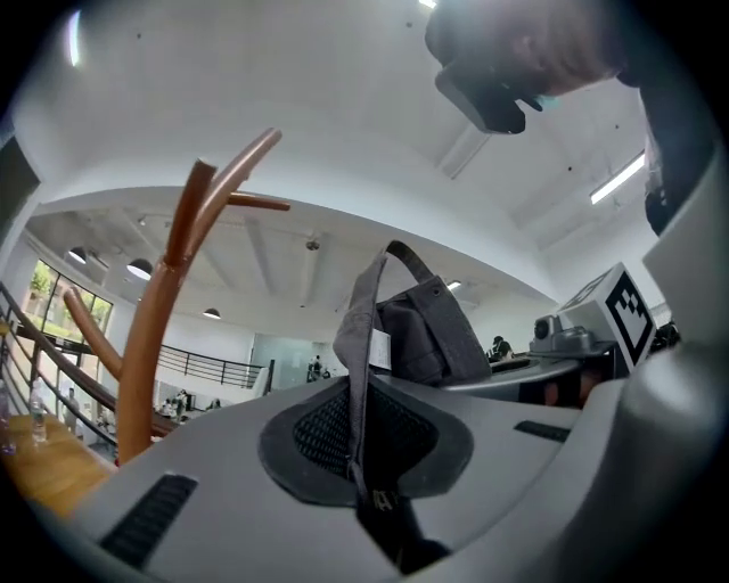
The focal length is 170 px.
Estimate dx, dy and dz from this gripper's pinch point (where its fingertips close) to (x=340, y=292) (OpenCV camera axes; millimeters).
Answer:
(-784, -27, 5383)

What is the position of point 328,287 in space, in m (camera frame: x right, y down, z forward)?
(-1.091, -0.115, 5.222)

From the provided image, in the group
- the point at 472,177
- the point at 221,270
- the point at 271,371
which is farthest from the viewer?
the point at 271,371

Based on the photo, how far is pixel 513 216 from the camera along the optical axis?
83.73 inches

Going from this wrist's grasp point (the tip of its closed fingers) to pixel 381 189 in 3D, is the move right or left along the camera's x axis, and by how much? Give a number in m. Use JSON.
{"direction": "right", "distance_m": 0.119}

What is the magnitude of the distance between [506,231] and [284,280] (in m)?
5.573

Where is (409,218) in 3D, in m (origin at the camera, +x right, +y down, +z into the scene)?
(0.325, -0.527, 1.160)

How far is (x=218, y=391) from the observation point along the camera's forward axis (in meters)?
4.494

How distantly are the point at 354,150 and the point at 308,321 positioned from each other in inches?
244.55

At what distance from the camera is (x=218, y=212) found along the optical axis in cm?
15.3

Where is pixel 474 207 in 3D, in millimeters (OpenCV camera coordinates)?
(1303, -990, 1718)

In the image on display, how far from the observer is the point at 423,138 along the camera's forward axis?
1486 mm

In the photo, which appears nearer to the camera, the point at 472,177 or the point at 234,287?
the point at 472,177

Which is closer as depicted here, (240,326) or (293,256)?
(293,256)

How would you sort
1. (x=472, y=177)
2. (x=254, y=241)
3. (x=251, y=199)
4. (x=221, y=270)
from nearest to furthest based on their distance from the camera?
(x=251, y=199) < (x=472, y=177) < (x=254, y=241) < (x=221, y=270)

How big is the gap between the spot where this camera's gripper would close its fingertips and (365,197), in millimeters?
1191

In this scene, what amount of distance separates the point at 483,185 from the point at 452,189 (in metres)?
0.629

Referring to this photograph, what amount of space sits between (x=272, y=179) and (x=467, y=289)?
4.339m

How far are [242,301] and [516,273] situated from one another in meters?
7.698

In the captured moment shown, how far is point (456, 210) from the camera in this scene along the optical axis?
1.505 meters

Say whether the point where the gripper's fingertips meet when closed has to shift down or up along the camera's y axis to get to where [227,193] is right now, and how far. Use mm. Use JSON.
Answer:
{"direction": "up", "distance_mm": 173}

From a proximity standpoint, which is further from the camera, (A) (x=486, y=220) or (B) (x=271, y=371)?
(B) (x=271, y=371)

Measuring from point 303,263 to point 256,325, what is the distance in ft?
11.708

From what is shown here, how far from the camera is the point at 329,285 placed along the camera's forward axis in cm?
508.8

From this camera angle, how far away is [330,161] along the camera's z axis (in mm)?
1123

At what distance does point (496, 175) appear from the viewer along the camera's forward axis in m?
1.634

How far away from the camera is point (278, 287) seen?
562.9 centimetres
